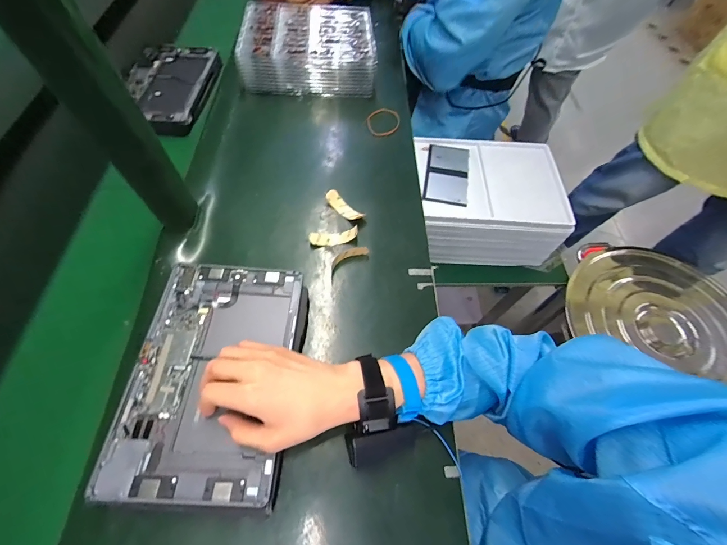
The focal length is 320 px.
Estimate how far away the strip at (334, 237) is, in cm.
48.7
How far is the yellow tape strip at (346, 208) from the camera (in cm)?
51.5
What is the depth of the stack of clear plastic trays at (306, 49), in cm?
67.7
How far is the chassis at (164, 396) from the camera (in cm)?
36.3
